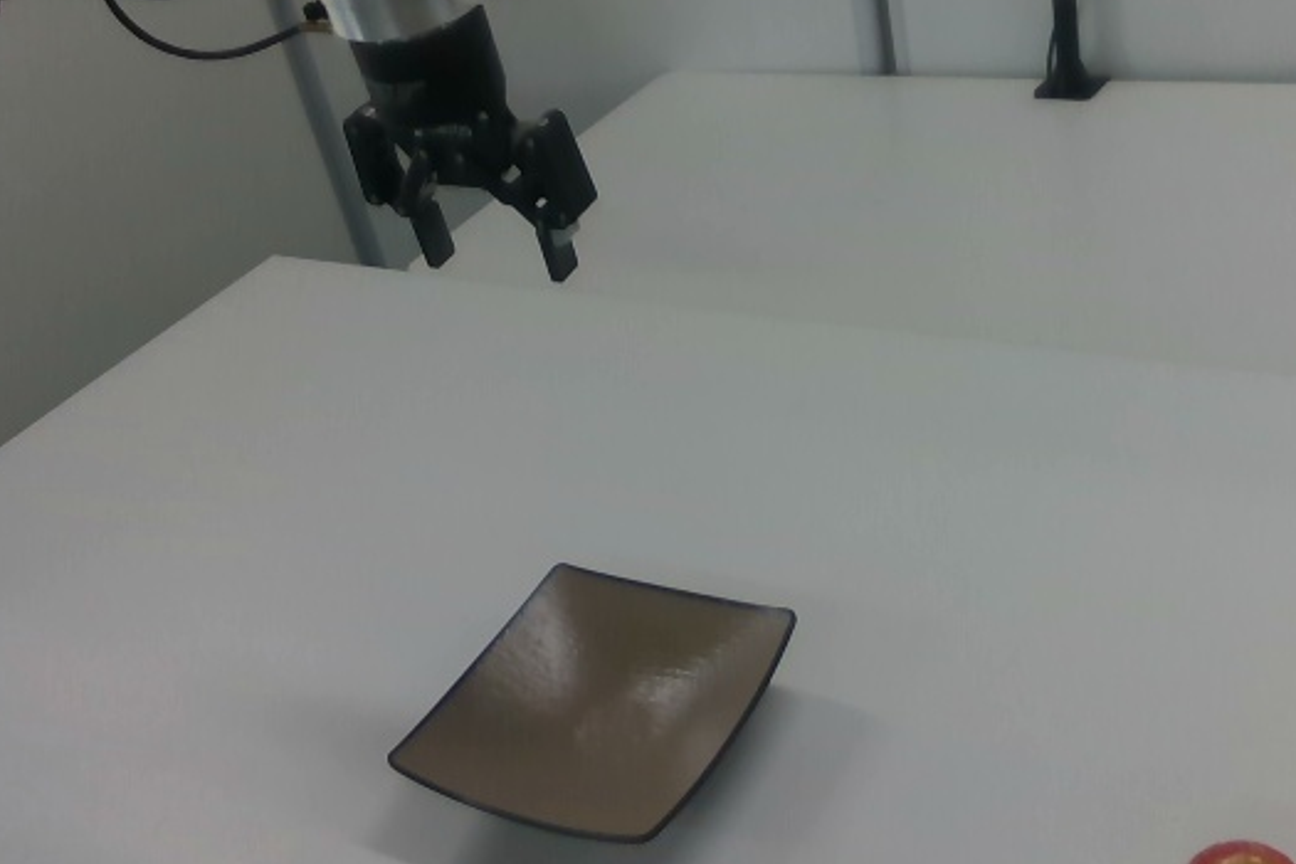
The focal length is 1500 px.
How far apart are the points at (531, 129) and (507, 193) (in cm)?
4.6
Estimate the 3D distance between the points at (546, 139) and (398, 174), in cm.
13.7
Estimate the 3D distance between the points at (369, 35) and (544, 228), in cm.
14.6
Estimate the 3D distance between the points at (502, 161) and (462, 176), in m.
0.032
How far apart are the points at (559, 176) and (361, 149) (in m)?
0.135
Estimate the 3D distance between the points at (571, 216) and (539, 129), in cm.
5.3
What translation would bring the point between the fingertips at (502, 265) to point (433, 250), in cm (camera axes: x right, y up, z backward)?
-4.4, 1.0, -0.6
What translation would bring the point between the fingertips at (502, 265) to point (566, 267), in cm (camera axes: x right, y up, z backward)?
4.3, -0.4, 3.3
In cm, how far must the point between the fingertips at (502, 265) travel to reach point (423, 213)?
5.7
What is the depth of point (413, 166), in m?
0.867
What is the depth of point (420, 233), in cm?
91.1
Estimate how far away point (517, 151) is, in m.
0.856
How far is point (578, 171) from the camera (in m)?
0.848
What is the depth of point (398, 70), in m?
0.796
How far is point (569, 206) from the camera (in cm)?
84.2
